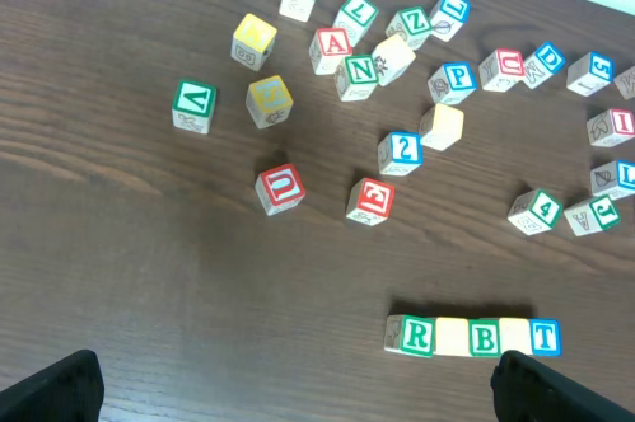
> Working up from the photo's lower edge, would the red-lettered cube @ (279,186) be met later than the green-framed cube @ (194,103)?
no
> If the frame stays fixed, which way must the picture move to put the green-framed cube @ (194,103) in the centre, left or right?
right
